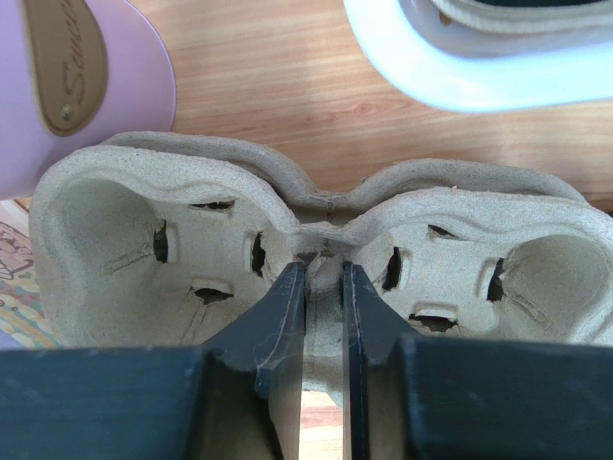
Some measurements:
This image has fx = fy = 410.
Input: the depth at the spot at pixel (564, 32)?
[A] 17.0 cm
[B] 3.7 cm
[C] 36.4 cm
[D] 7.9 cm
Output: A
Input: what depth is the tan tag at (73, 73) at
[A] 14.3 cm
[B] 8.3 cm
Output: A
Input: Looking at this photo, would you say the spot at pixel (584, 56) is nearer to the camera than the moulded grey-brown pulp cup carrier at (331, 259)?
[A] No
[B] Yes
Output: B
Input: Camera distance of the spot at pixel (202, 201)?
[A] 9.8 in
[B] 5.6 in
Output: B
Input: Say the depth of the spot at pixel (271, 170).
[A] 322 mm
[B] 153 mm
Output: B
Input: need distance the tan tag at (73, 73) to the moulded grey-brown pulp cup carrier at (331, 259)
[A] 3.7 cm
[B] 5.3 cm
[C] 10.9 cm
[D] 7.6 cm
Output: C
